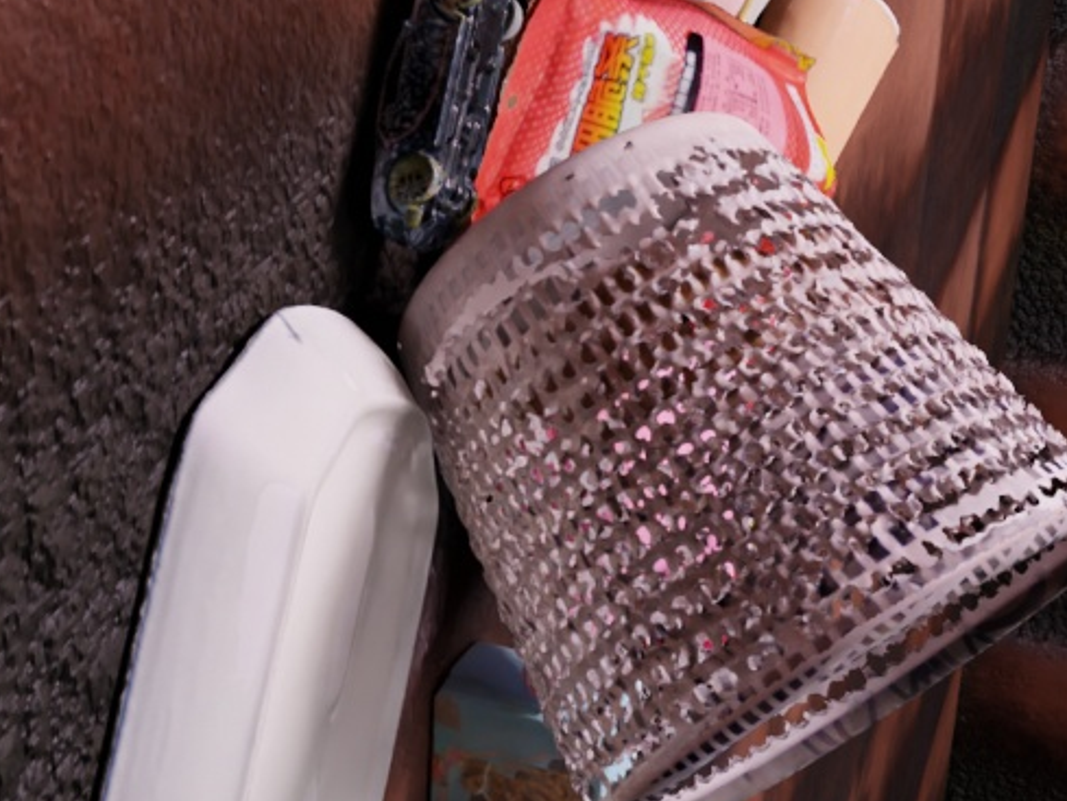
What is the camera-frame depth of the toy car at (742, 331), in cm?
107.9
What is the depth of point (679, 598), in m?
1.01
